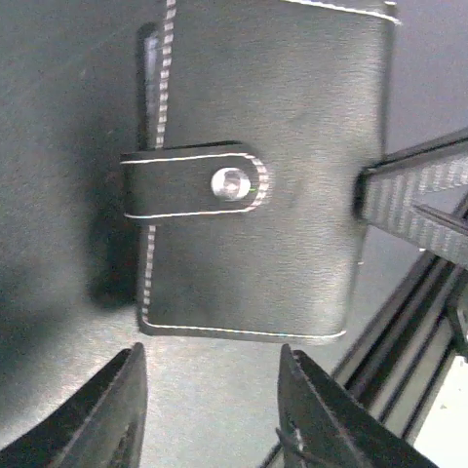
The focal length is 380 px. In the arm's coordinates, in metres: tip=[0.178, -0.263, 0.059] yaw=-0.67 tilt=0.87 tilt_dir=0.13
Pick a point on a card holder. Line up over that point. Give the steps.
Card holder: at (266, 119)
Where the gripper would land: (120, 344)
Error right in the image ≈ 0.013 m
Error up in the image ≈ 0.066 m
Image right, in the arm's axes = (cos(yaw), sin(yaw)) = (cos(-0.67), sin(-0.67)) = (0.784, -0.621)
Image up, in the arm's axes = (-sin(yaw), cos(yaw)) = (0.621, 0.784)
Move = error right × image right + error up × image up = 0.013 × (0.784, -0.621) + 0.066 × (0.621, 0.784) = (0.051, 0.044) m
Goal = tip + move = (0.178, -0.263) + (0.051, 0.044) = (0.229, -0.219) m
Length of the move = √(0.051² + 0.044²) = 0.067 m
Lined up before the move (within 0.02 m)? 0.067 ≥ 0.02, so no
